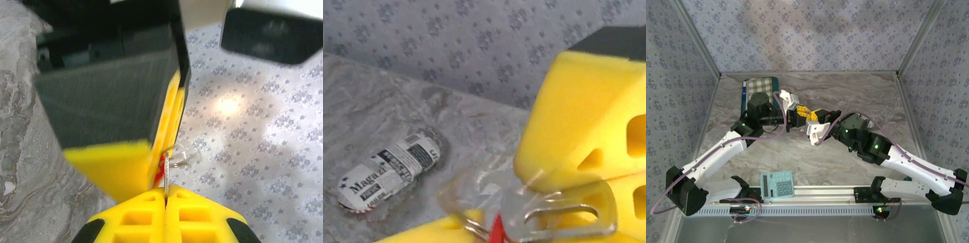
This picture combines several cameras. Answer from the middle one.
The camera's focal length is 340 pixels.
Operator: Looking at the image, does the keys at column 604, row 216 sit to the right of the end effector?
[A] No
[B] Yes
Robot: B
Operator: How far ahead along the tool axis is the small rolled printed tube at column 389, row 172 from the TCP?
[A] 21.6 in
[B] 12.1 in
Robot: B
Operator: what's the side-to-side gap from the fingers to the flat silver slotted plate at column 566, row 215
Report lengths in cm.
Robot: 1.3 cm right
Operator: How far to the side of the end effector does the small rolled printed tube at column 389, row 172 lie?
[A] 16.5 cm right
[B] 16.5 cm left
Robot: B
